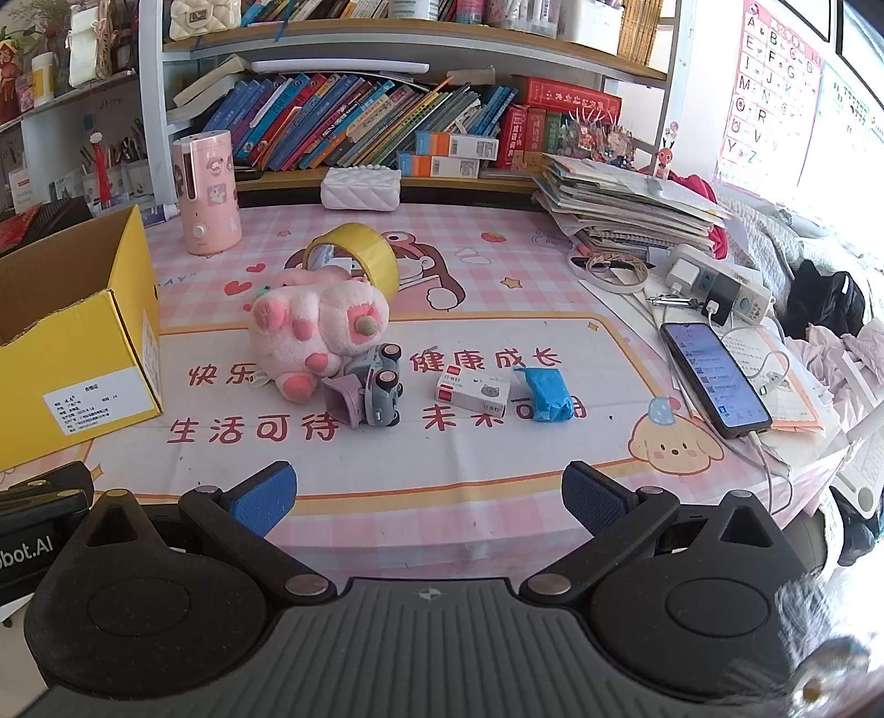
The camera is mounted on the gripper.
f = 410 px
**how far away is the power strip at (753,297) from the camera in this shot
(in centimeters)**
41.9 centimeters

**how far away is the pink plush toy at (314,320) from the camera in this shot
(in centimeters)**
27.4 centimeters

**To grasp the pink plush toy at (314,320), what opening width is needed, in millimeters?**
97 millimeters

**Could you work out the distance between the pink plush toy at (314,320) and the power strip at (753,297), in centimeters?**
53.6 centimeters

